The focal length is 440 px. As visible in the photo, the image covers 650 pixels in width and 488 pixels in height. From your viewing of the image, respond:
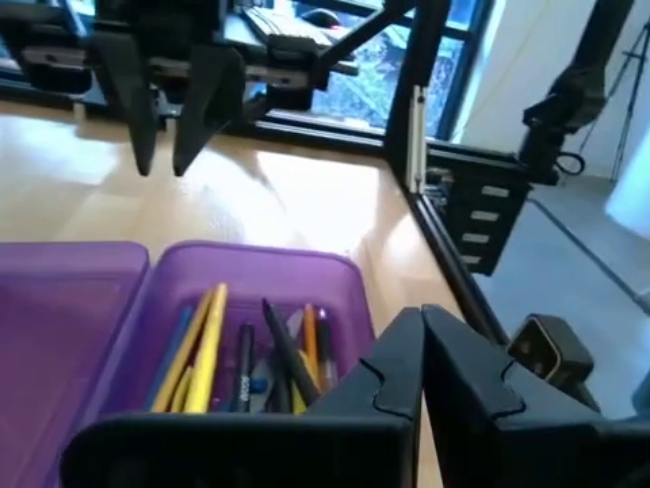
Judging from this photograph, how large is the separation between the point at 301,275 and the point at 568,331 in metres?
0.194

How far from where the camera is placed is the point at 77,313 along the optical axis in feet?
1.002

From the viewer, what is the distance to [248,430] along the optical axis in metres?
0.035

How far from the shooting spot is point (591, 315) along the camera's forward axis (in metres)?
2.094

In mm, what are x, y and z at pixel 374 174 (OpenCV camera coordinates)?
(71, -98, 613)

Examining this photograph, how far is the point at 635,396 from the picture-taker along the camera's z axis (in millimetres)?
850

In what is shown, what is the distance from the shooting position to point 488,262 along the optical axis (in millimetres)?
763

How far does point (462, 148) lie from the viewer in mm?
716

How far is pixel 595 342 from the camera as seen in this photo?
190.8cm

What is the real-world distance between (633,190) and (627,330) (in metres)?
1.568

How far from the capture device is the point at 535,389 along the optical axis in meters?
0.061

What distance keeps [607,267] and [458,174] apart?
245.9 cm

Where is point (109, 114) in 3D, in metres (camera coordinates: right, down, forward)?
(-0.277, -0.167, 0.592)

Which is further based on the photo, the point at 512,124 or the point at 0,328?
the point at 512,124

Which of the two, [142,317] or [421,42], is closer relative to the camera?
[142,317]

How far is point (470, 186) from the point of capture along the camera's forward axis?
2.274 ft

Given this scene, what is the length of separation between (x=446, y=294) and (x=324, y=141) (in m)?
0.340

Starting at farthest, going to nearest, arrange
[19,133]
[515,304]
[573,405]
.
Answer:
[515,304], [19,133], [573,405]

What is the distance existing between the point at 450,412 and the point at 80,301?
0.999 ft

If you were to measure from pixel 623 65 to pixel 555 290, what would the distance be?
2.200 meters

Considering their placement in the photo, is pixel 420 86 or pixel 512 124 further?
pixel 512 124

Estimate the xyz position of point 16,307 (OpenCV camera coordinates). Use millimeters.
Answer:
(-199, 41, 302)

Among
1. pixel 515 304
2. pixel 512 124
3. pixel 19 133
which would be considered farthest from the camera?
pixel 512 124
